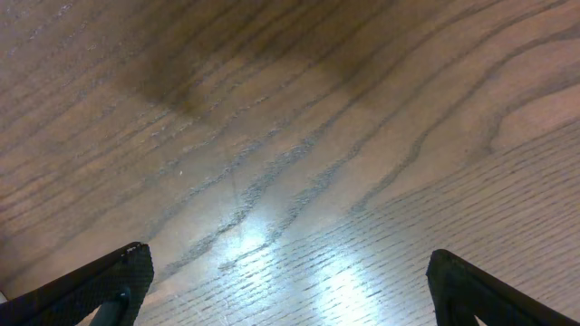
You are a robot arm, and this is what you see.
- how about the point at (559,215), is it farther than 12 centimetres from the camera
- yes
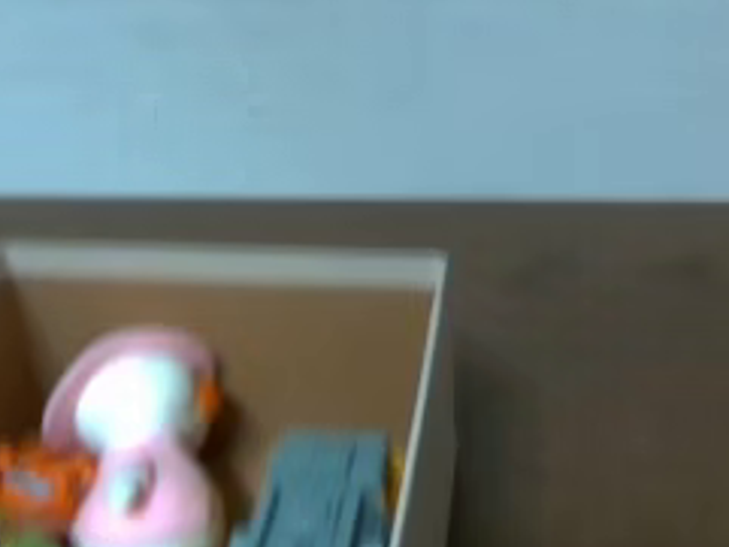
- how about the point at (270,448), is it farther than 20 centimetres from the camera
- yes
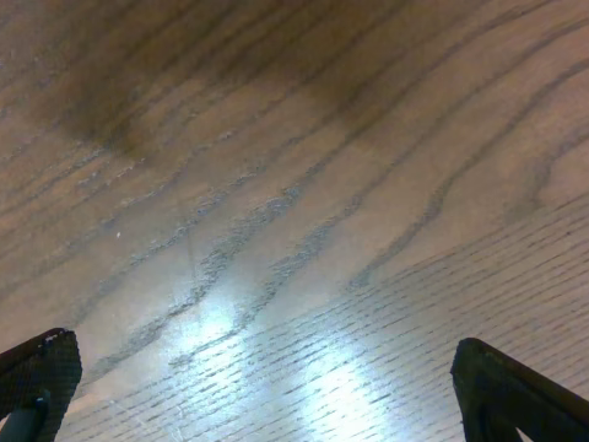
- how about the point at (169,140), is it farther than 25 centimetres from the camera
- no
